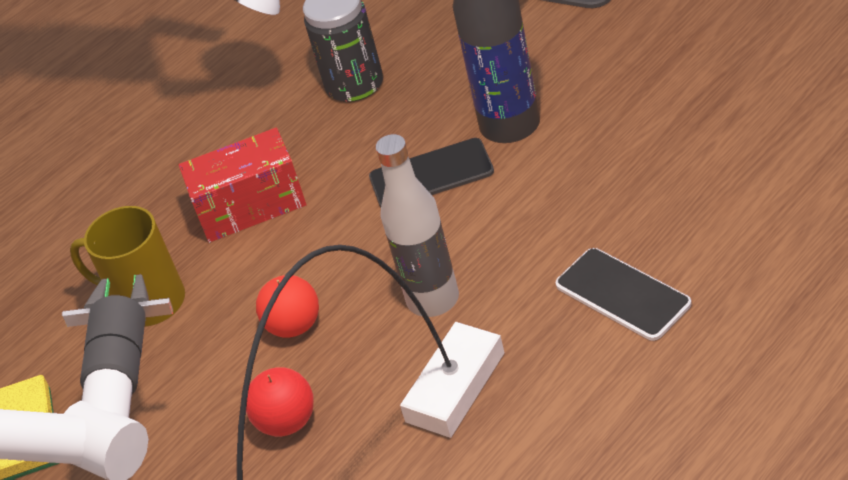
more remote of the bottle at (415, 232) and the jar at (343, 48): The jar.
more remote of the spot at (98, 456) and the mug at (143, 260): The mug at (143, 260).
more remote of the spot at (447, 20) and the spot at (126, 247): The spot at (447, 20).
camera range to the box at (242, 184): 1.82 m.
